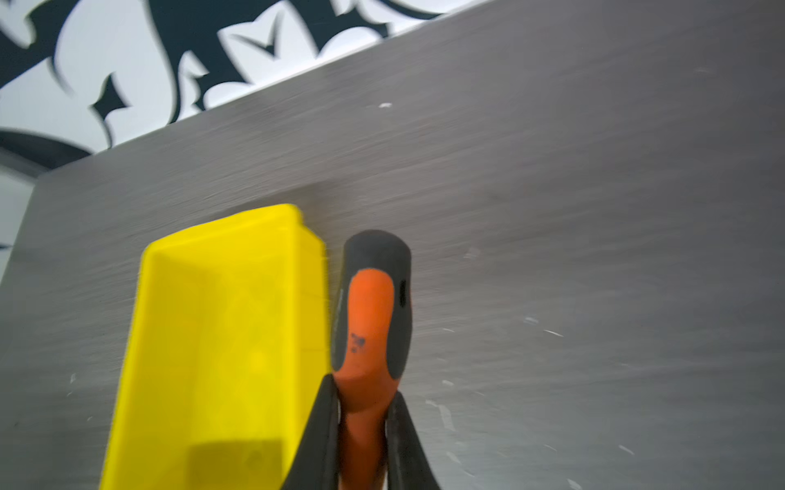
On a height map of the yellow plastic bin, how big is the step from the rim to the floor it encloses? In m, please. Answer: About 0.070m.
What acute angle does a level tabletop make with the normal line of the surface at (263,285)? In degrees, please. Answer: About 89°.
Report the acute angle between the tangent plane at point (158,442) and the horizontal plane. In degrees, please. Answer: About 88°.
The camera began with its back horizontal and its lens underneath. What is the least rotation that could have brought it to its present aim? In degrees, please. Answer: About 24°.
